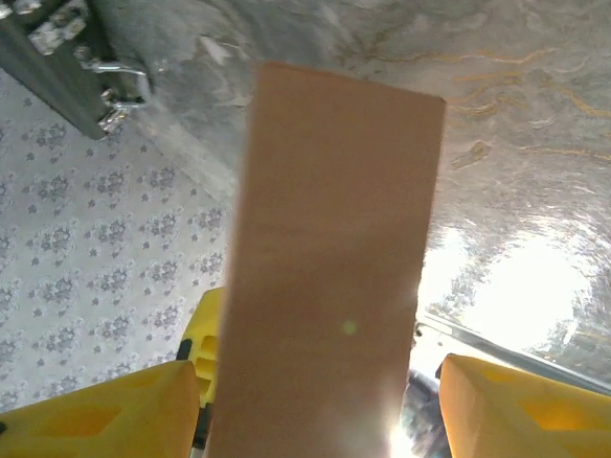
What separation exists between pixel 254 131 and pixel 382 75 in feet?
0.277

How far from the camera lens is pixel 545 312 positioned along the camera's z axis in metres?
0.220

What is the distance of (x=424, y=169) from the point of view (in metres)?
0.084

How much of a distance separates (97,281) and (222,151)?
462 mm

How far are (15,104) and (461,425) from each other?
0.800 metres

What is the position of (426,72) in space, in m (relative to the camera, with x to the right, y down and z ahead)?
(0.039, -0.051, 0.130)

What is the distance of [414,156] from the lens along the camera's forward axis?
83mm

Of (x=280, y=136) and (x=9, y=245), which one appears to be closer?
(x=280, y=136)

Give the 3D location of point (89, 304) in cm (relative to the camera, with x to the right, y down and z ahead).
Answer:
(-38.0, 13.3, 72.5)

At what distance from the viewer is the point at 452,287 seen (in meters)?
0.287

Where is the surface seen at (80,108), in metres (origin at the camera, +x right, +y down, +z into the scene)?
(-0.208, -0.112, 0.378)

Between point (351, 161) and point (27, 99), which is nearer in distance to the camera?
point (351, 161)

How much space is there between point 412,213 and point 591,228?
0.094 metres

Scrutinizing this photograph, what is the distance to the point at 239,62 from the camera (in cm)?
21.5

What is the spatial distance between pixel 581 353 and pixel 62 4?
374mm

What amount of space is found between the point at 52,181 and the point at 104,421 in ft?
2.413

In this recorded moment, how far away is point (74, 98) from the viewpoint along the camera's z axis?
353mm

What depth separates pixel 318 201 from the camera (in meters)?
0.082

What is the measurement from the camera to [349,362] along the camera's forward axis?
8.6 centimetres

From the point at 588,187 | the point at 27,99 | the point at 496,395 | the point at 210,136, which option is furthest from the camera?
the point at 27,99

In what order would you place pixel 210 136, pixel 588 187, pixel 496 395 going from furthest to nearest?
pixel 210 136, pixel 588 187, pixel 496 395

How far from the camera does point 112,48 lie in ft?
1.157
